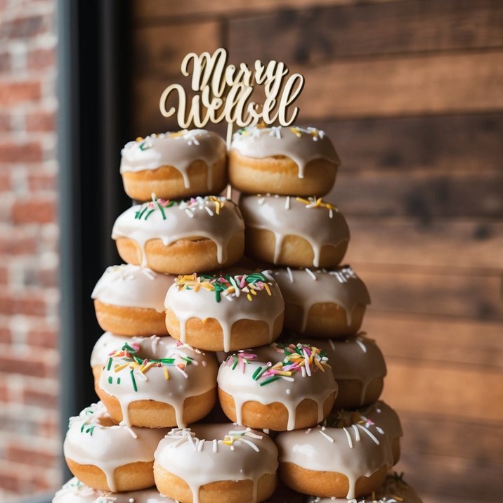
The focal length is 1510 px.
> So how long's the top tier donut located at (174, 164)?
It comes to about 76 mm.
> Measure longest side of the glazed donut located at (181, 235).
Roughly 92 mm at its longest.
